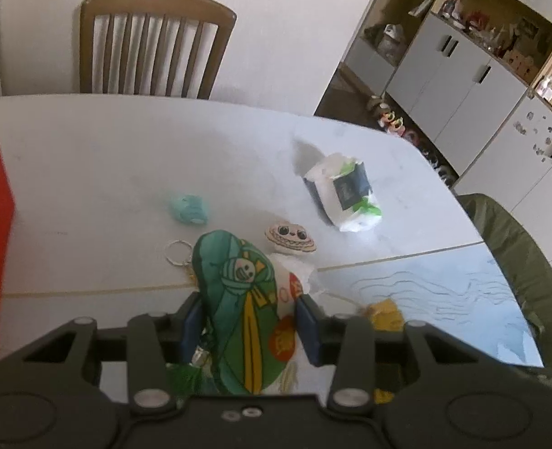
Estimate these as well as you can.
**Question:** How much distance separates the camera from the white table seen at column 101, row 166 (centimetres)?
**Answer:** 32.7

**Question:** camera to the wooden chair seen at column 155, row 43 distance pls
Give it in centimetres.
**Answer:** 82.6

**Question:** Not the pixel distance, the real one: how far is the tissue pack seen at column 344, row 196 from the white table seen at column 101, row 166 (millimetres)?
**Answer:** 277

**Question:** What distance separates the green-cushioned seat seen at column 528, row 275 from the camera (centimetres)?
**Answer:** 51.9

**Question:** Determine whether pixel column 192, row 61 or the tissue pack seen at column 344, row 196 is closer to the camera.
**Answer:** tissue pack seen at column 344, row 196

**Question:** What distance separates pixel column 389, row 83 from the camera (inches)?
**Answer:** 82.6

